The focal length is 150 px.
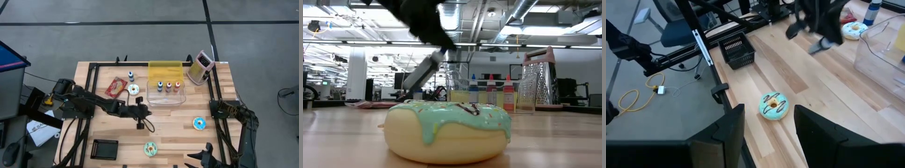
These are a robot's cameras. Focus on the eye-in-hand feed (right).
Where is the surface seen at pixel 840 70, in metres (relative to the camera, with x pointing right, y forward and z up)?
(0.263, 0.470, 0.046)

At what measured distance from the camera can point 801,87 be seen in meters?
0.458

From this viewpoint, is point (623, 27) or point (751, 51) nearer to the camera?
point (751, 51)

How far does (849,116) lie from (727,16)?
553mm

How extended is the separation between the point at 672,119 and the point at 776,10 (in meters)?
1.553

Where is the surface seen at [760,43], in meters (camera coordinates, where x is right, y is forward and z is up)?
(0.021, 0.639, 0.174)

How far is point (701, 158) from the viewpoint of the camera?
41mm

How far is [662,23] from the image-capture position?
8.562ft

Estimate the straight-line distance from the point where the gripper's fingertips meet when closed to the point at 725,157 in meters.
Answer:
0.054

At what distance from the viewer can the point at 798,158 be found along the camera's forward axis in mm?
337

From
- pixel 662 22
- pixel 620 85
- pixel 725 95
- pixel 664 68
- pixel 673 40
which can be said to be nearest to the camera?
pixel 725 95

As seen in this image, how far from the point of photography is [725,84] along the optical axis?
0.519m

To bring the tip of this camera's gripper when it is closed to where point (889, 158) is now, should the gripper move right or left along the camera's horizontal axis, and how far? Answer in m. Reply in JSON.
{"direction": "right", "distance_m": 0.024}

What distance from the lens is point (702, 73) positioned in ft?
6.660

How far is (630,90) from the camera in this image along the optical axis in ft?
6.874

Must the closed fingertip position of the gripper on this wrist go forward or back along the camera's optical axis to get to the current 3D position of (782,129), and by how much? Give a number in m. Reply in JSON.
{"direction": "forward", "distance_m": 0.278}

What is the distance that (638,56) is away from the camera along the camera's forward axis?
22.97 inches

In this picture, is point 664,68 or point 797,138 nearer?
point 797,138

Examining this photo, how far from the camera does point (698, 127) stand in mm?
1518

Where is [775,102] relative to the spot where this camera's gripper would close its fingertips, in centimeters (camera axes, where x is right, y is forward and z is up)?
(4.2, 30.3, -2.9)

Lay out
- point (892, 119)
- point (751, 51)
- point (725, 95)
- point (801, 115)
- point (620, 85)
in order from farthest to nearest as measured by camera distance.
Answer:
point (620, 85) → point (751, 51) → point (725, 95) → point (892, 119) → point (801, 115)

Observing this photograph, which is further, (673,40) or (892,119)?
(673,40)

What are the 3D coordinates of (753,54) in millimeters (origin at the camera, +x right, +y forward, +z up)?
(-9, 539, 107)

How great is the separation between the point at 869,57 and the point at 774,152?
34.7 cm

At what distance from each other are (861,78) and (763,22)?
0.473 m

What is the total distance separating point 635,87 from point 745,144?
2423 mm
